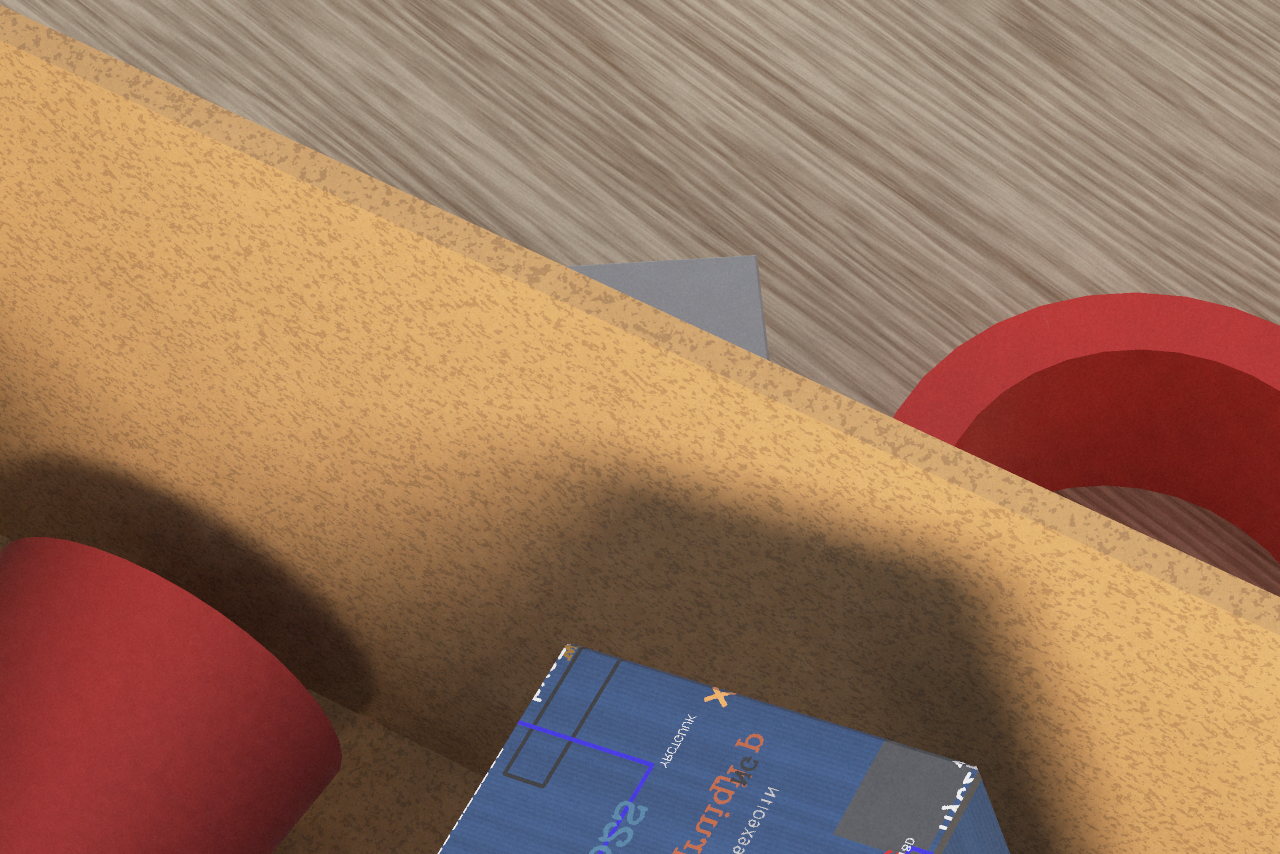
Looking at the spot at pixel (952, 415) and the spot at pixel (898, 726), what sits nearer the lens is the spot at pixel (898, 726).
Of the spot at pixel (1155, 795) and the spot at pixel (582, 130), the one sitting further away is the spot at pixel (582, 130).
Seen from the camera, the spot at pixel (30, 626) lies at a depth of 0.58 m.
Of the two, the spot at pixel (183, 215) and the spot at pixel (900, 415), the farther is the spot at pixel (900, 415).
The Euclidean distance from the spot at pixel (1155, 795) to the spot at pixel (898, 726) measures 0.04 m.
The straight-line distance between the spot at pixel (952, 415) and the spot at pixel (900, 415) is 0.01 m.
